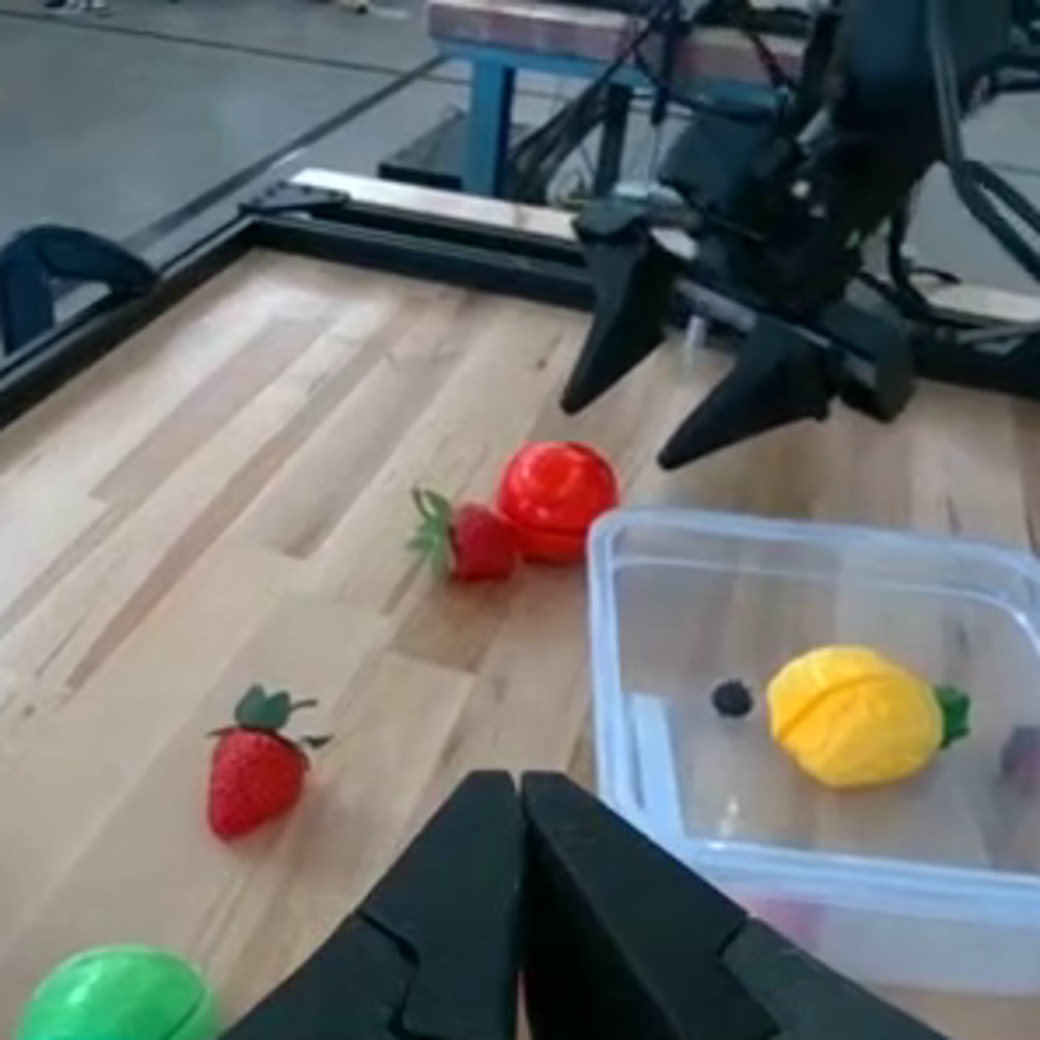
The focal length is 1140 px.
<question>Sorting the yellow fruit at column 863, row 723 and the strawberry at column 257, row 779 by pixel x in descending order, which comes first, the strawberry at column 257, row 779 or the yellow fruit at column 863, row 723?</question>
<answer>the yellow fruit</answer>
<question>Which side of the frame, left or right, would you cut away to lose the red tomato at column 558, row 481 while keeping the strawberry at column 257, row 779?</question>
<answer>right</answer>
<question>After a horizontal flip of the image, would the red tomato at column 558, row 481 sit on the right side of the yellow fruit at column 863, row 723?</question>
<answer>yes</answer>
